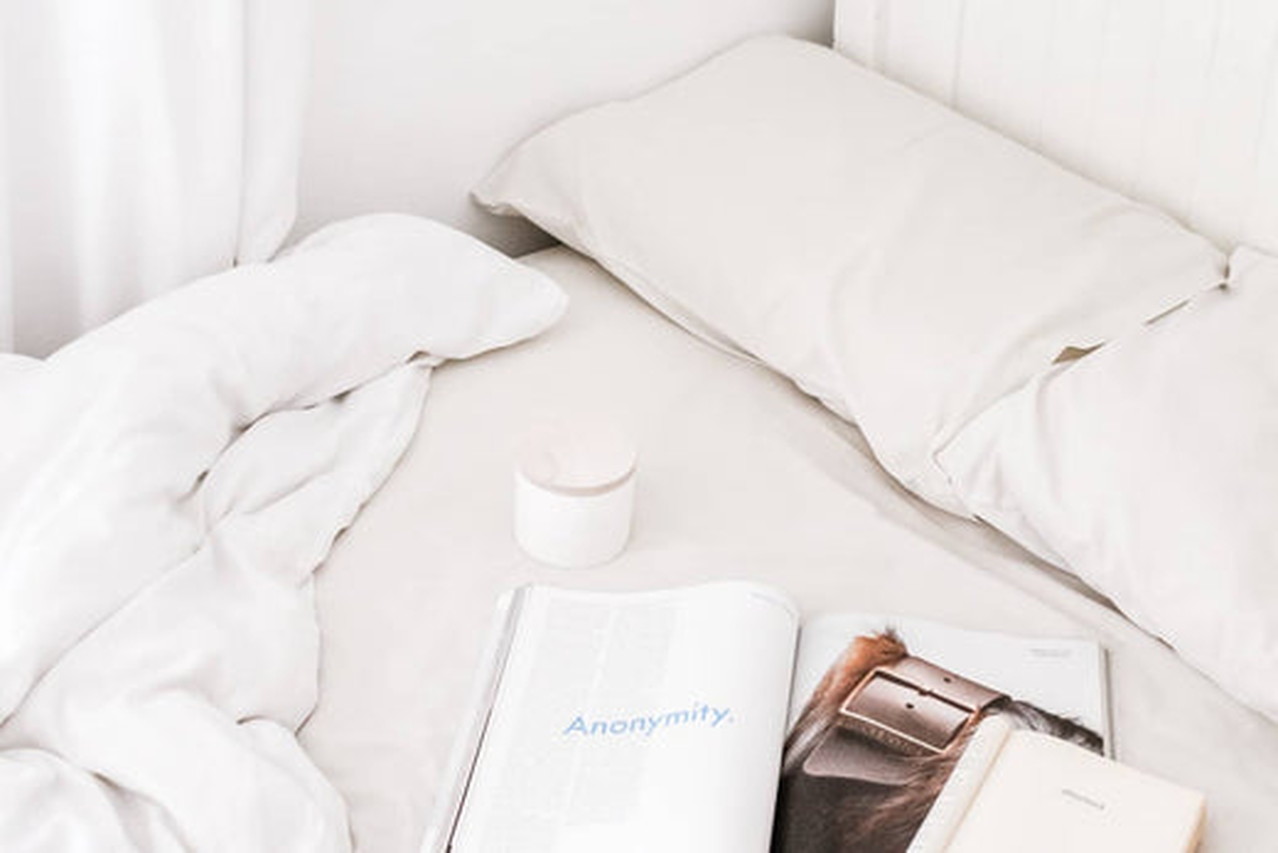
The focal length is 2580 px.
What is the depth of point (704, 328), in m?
2.455
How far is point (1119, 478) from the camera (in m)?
2.100
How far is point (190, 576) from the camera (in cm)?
204.1
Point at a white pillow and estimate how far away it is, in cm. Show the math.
Pixel: (854, 237)
Endpoints: (522, 148), (1215, 281)
Apparent size = √((1215 − 522)² + (281 − 148)²) = 706 px
Actual size ≈ 65.0 cm
Depth = focal length × actual size / apparent size = 2580 × 65.0 / 706 = 237.5 cm
